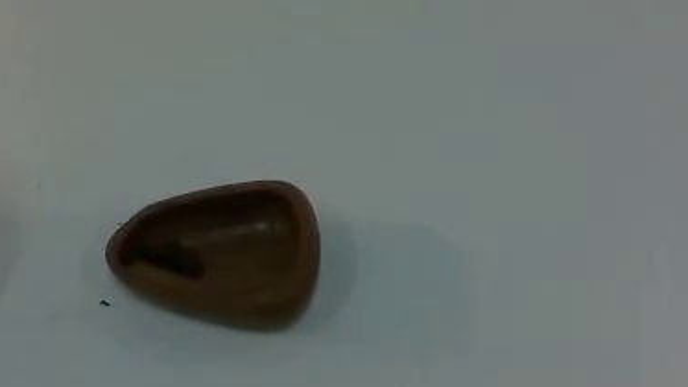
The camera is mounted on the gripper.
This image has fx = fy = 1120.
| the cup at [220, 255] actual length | 94 mm |
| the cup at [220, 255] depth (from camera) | 501 mm |
